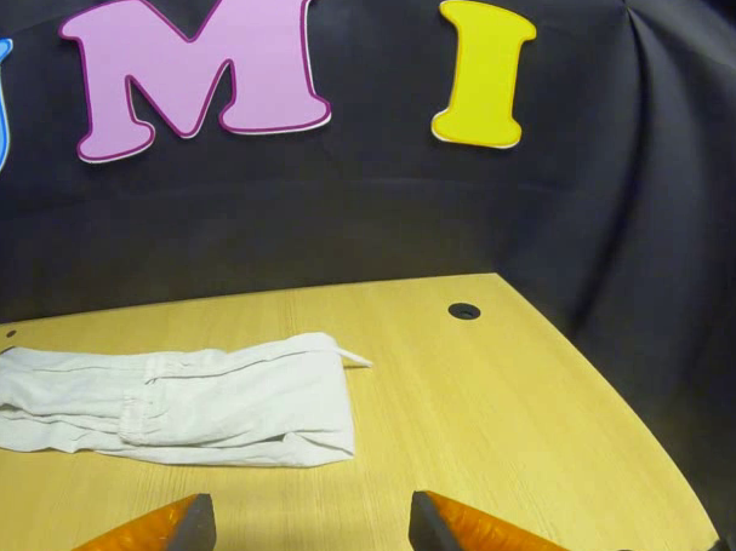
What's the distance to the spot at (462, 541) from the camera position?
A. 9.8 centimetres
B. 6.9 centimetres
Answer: A.
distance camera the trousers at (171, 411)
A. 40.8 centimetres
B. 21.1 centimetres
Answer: A.
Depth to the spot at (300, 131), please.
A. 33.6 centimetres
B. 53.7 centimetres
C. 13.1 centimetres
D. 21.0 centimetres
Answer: B.
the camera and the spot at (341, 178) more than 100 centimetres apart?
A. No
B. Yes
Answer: A.
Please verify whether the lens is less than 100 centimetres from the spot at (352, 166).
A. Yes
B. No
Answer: A.
